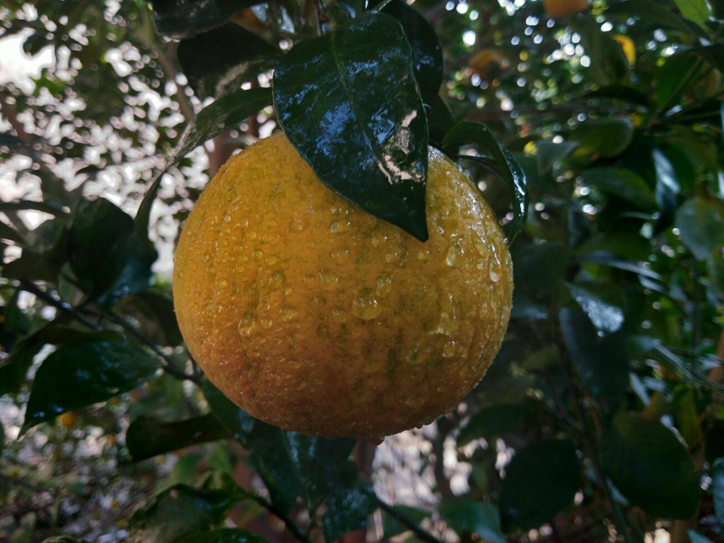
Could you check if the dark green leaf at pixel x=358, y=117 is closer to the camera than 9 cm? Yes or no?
No

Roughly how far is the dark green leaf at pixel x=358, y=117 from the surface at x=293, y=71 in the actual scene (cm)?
It comes to 2.9 cm.

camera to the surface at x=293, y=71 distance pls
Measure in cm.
Maybe 16.0 cm.

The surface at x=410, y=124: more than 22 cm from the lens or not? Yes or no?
No

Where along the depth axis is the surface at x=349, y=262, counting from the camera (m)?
Close to 0.159 m.

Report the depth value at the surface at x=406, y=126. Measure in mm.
About 143 mm from the camera.

